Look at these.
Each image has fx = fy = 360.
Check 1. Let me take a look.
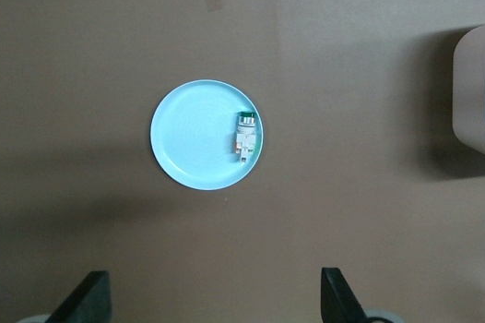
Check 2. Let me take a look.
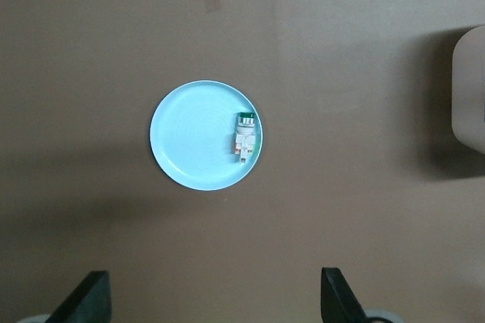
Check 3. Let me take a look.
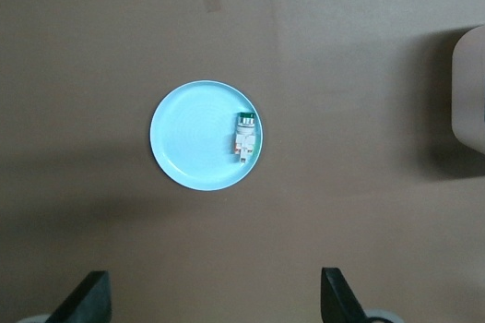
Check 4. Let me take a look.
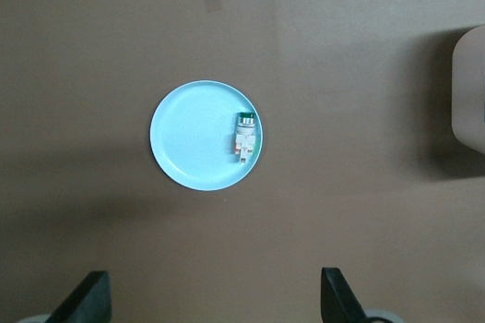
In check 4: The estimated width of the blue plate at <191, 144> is 0.185 m.
